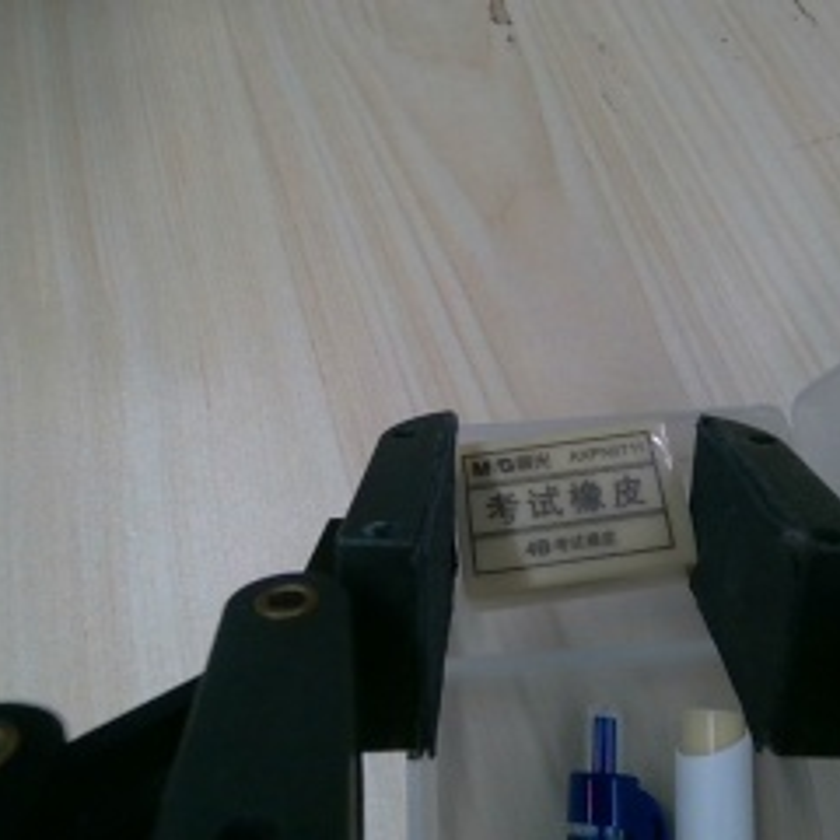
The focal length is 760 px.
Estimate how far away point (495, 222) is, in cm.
18.7
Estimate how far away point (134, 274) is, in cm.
18.2
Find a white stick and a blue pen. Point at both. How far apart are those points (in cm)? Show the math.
White stick: at (712, 757), depth ≈ 12.5 cm
Blue pen: at (607, 775), depth ≈ 12.4 cm
Difference in the image plane ≈ 1.8 cm
Depth difference = 12.5 − 12.4 = 0.1 cm
Total distance = √(difference in the image plane² + depth difference²) = √(1.8² + 0.1²) = 1.8 cm
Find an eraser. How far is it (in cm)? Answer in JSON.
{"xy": [565, 516], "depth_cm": 8.7}
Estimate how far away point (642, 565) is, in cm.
8.6
